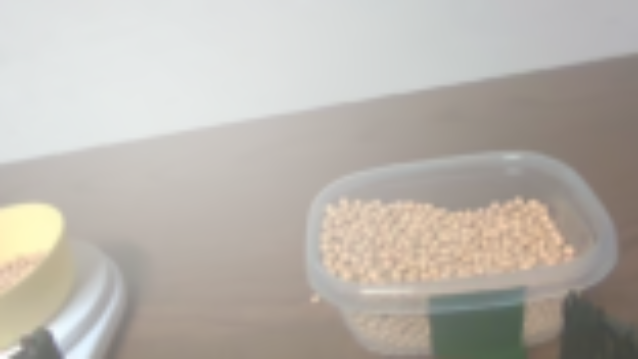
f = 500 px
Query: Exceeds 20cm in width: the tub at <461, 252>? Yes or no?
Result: No
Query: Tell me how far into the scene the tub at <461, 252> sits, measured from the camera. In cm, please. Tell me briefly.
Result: Seen from the camera, the tub at <461, 252> lies at a depth of 29.5cm.
